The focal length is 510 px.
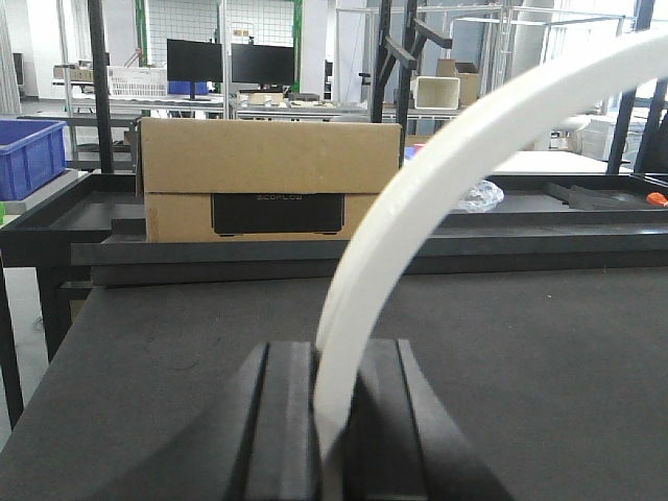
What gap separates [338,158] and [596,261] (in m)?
0.581

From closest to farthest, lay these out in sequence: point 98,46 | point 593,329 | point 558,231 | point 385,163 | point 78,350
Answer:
point 78,350
point 593,329
point 385,163
point 558,231
point 98,46

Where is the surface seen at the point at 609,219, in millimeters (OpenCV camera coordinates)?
(689, -16, 1261)

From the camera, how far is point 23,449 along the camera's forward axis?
0.532m

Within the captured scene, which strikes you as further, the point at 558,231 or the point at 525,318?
the point at 558,231

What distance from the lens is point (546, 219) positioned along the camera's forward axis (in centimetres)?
125.5

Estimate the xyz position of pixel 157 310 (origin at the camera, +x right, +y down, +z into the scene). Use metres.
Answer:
(-0.266, 0.134, 0.823)

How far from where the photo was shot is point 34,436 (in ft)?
1.802

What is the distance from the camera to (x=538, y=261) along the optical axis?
1.037 metres

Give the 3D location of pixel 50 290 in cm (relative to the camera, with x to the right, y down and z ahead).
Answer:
(-66.6, 15.7, 126.5)

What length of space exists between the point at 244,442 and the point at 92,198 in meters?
1.659

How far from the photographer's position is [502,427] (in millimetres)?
593

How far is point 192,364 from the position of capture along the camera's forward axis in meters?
0.686

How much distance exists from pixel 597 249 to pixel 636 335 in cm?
27.2

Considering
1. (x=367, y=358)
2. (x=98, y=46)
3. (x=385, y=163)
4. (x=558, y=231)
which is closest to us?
(x=367, y=358)

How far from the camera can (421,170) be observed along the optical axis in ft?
0.279

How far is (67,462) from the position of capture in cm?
51.6

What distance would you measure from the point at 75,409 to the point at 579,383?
626 mm

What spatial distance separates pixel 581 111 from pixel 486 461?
54.4 centimetres

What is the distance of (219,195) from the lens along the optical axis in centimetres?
90.1

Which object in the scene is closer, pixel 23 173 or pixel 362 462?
pixel 362 462

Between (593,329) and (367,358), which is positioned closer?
(367,358)

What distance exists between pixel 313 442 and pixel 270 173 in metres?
0.844
